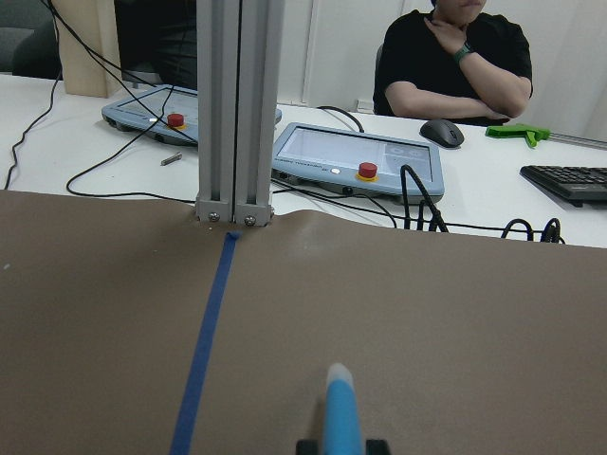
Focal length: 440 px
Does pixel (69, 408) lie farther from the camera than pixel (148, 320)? no
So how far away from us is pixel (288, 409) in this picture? roughly 25.7 centimeters
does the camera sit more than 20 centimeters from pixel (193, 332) yes
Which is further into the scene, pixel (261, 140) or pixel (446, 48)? pixel (446, 48)
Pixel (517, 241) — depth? roughly 44.8 centimeters
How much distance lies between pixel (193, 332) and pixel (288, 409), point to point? roughly 8.7 centimeters
